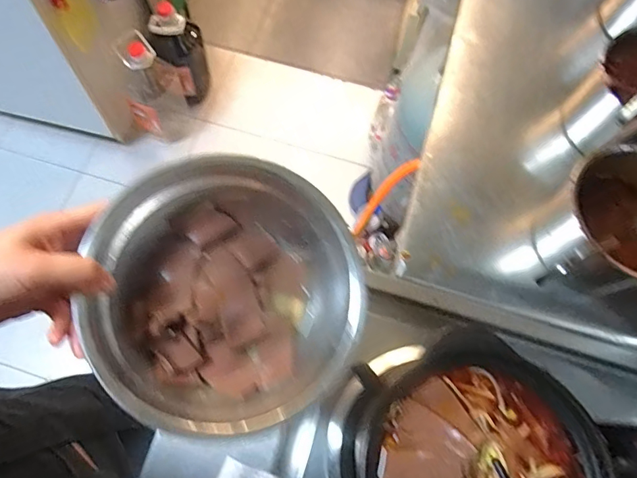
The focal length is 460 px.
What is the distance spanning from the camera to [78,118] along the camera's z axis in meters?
1.364

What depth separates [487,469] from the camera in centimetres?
38.5

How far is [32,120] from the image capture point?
139.0cm

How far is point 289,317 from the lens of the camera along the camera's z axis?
37.3 cm

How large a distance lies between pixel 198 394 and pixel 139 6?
1.173 m

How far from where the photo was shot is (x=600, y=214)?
0.567m

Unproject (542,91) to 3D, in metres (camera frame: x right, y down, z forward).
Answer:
(0.354, -0.235, 0.764)

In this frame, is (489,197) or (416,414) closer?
(416,414)

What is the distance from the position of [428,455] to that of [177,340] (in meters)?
0.221

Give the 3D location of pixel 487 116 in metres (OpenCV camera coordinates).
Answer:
(0.223, -0.162, 0.633)

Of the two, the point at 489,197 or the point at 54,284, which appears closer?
the point at 54,284

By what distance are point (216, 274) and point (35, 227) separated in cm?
13.2

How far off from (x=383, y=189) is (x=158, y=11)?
31.91 inches

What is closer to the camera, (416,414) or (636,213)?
(416,414)

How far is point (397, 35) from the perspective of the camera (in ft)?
5.695

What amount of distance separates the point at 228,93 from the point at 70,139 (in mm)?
548

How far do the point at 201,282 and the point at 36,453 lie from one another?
0.700 feet

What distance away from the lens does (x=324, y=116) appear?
1.714 metres

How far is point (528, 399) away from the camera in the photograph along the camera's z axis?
41.0cm

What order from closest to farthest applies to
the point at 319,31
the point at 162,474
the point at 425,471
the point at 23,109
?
the point at 425,471
the point at 162,474
the point at 23,109
the point at 319,31

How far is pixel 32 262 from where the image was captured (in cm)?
27.1

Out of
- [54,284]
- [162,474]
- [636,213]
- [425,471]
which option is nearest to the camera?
[54,284]

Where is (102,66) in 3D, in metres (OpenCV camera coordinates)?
(-0.553, -0.440, 1.152)
